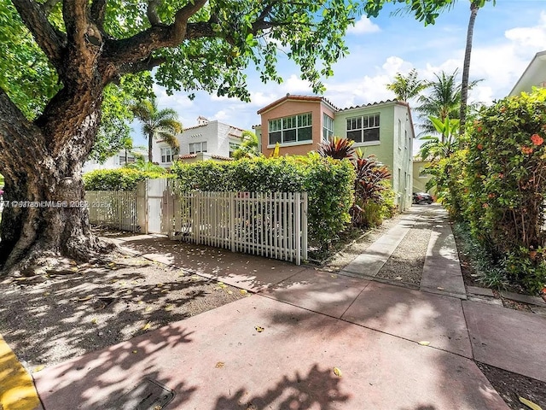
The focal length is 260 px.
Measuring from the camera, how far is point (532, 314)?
3381mm

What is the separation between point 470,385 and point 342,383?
1057mm

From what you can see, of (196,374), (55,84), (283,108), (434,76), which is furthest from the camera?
(434,76)

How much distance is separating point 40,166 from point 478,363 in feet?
23.7

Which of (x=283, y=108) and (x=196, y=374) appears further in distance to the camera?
(x=283, y=108)

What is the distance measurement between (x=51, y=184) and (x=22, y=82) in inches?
171

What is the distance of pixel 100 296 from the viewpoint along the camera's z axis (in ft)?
12.8

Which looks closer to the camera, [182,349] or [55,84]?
[182,349]

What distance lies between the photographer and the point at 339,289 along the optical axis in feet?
13.9

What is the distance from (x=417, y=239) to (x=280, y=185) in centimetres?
505

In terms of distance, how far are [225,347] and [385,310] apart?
2173mm

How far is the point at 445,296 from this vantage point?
396 cm

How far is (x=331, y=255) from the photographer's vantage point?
20.0 ft

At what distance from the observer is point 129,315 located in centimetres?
334

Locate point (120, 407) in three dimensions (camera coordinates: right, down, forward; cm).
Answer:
(-111, 148, 191)

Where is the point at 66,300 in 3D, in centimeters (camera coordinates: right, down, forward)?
(-299, 138, 378)

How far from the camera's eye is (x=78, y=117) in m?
5.23

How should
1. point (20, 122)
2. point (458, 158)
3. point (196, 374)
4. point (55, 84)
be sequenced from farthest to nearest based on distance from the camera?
1. point (458, 158)
2. point (55, 84)
3. point (20, 122)
4. point (196, 374)

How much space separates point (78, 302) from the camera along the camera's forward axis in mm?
3686

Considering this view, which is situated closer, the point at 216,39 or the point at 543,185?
the point at 543,185

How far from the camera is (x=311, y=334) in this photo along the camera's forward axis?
2.93 meters

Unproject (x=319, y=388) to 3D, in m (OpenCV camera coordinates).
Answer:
(0.38, 1.49, 2.12)

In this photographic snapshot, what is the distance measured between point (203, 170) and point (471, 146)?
21.1ft
